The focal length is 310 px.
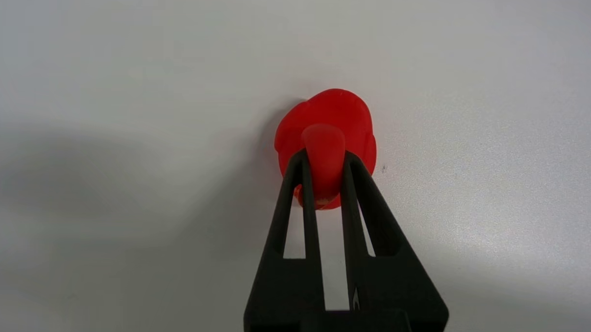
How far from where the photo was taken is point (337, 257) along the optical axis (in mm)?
148

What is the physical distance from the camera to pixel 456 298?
14.7 centimetres

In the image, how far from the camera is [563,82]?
164mm

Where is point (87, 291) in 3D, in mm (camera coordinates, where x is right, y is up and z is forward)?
(-94, -57, 142)

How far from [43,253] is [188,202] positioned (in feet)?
0.226

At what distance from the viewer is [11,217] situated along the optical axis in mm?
146

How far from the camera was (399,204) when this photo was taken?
0.152 metres

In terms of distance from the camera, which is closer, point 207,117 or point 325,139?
point 325,139

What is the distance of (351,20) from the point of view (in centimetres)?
16.4

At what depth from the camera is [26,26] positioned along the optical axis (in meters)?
0.158

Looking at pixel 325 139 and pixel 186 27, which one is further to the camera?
pixel 186 27

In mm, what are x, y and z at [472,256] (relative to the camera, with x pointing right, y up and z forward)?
(87, -45, 150)

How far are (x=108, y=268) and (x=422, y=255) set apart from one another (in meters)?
0.148

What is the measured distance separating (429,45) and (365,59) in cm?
3.5

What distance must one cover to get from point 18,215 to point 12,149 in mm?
31

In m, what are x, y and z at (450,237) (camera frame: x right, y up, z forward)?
(0.076, -0.035, 0.151)

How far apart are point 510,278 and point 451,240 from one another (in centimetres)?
3.5

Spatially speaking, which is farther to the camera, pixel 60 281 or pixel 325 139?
pixel 60 281

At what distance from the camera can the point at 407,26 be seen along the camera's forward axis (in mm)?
165

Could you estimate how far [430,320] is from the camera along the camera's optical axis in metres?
0.060

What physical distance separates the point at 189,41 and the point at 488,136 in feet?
0.524
